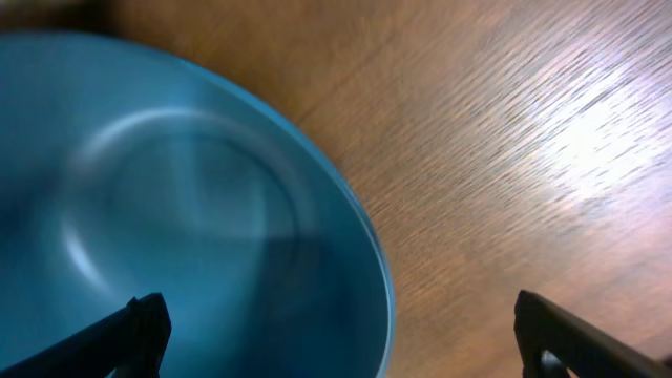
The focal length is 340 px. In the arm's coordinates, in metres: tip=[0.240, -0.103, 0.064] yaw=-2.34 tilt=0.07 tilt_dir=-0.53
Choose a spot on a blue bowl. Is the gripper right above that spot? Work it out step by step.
Blue bowl: at (173, 195)
Spot straight below the gripper: (336, 213)
Gap right in the picture ≈ -0.078 m
Gap up in the picture ≈ 0.006 m
Picture right, in the arm's axes = (cos(yaw), sin(yaw)) = (cos(-2.34), sin(-2.34)) = (-0.696, -0.718)
Picture up, in the arm's axes = (-sin(yaw), cos(yaw)) = (0.718, -0.696)
Move = gap right * picture right + gap up * picture up = -0.078 * (-0.696, -0.718) + 0.006 * (0.718, -0.696) = (0.059, 0.052) m
New position = tip + move = (0.240, -0.103) + (0.059, 0.052) = (0.299, -0.051) m
Length of the move = sqrt(0.059^2 + 0.052^2) = 0.079 m
Lined up (within 0.02 m)? 0.079 >= 0.02, so no
